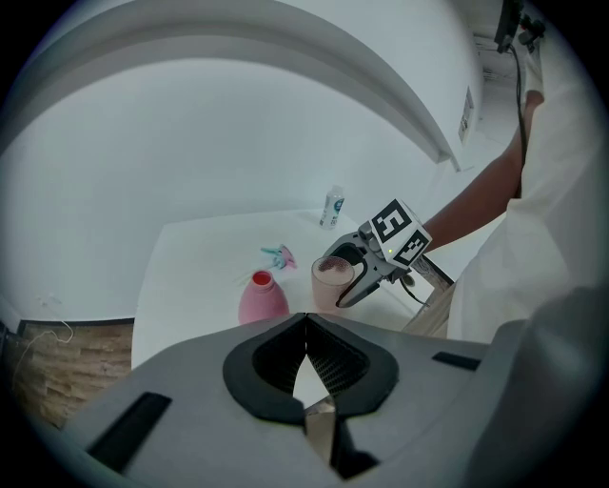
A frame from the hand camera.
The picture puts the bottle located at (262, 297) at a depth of 6.0 inches.
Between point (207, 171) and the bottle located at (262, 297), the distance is 20.8 inches.
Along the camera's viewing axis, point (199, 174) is 16.7 inches out.
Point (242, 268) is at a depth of 13.5 inches.
